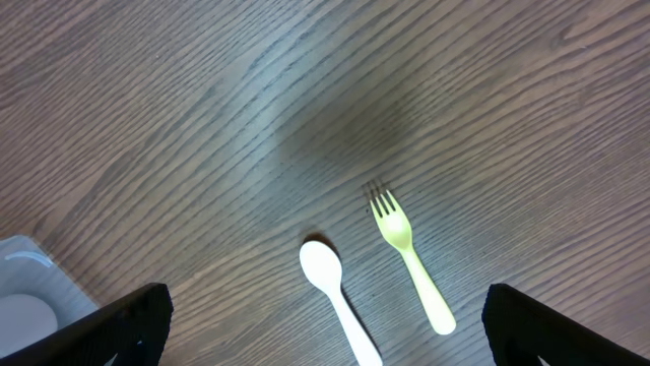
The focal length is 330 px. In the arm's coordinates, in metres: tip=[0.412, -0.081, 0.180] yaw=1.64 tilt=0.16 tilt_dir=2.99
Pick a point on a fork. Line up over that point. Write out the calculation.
Fork: at (393, 224)
Spot straight below the gripper: (315, 163)
Error right in the picture: about 0.066 m
Error up in the picture: about -0.051 m
Picture right, in the arm's axes = (cos(yaw), sin(yaw)) = (cos(1.64), sin(1.64)) = (-0.069, 0.998)
Picture up, in the arm's axes = (-sin(yaw), cos(yaw)) = (-0.998, -0.069)
Move = error right * picture right + error up * picture up = 0.066 * (-0.069, 0.998) + (-0.051) * (-0.998, -0.069) = (0.046, 0.069) m
Goal = tip + move = (0.412, -0.081) + (0.046, 0.069) = (0.458, -0.012) m
Distance to move = sqrt(0.046^2 + 0.069^2) = 0.083 m
Already lined up (within 0.02 m)? 0.083 >= 0.02, so no
